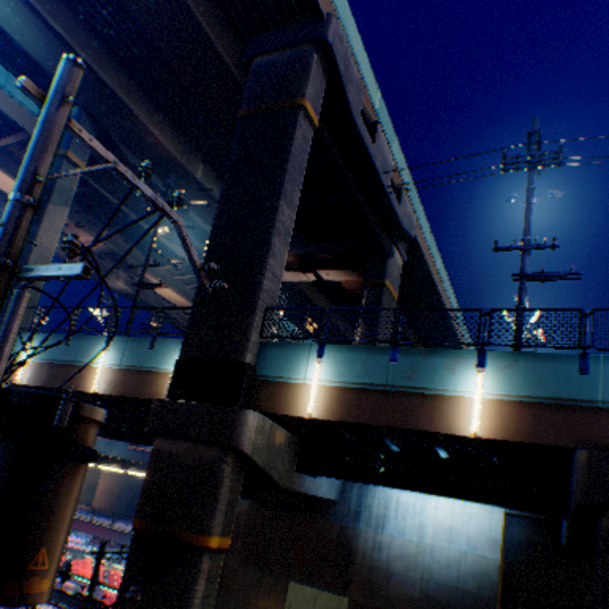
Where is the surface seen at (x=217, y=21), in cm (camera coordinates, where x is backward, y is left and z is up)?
(-2290, 377, 1186)

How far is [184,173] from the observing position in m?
31.8

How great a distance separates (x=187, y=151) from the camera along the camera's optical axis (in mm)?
31355

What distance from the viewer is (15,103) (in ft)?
99.9

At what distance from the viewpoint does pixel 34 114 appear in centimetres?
3153

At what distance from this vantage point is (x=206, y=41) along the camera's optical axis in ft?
74.1

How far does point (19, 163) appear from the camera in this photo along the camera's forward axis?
3425cm

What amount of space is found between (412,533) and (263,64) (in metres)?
21.5

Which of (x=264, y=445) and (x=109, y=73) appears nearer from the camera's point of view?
(x=264, y=445)

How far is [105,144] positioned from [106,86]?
4839 millimetres

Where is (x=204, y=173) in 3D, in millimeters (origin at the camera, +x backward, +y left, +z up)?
(-32852, 6374, 8085)

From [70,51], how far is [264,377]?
18.3m

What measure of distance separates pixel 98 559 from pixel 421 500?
13538mm

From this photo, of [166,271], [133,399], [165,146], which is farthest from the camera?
[166,271]

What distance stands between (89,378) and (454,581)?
17.5m

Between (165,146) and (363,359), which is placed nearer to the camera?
(363,359)

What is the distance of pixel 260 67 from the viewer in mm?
23127

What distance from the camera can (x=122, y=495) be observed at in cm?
6842

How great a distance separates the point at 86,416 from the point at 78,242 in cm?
142

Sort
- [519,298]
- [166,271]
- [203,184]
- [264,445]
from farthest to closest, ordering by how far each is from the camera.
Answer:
[166,271] > [203,184] > [264,445] > [519,298]

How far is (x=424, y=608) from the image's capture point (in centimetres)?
2008

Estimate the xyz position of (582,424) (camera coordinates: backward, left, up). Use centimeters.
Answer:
(-1305, -713, -315)
